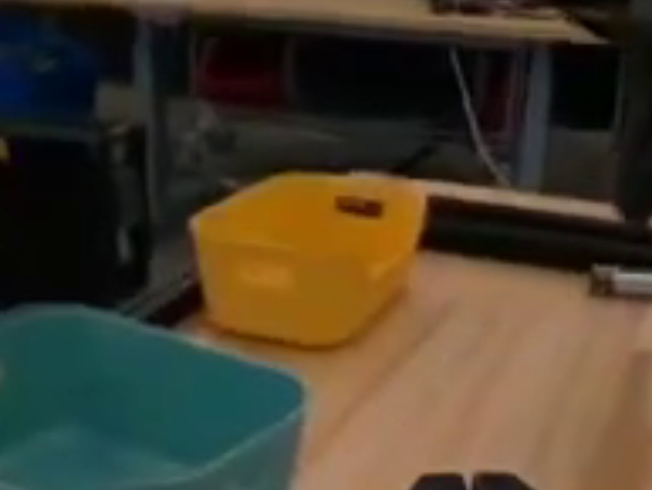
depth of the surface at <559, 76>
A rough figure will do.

Approximately 10 ft.

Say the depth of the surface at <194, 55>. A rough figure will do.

Approximately 13 ft.

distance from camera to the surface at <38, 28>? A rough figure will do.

Approximately 12 ft.

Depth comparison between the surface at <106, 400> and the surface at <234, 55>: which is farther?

The surface at <234, 55>.

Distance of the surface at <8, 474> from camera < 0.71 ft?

No.

